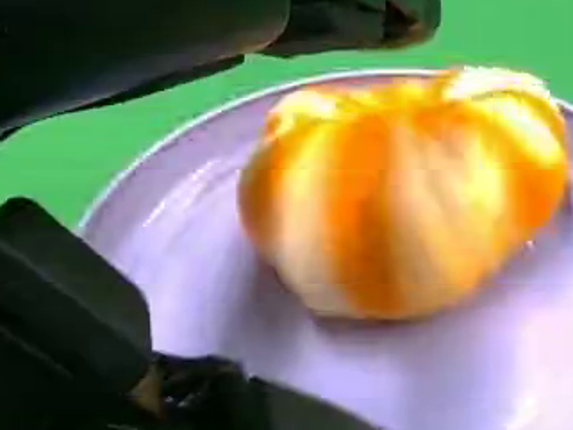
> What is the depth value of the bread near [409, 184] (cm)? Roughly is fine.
The depth is 19 cm.
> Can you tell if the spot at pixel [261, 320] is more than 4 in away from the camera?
yes
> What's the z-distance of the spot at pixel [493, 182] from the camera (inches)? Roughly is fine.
8 in from the camera.
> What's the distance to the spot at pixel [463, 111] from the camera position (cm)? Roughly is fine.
Roughly 20 cm from the viewpoint.
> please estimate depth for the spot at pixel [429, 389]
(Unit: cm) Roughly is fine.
20 cm.
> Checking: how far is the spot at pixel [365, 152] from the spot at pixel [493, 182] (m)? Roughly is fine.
Roughly 0.04 m.
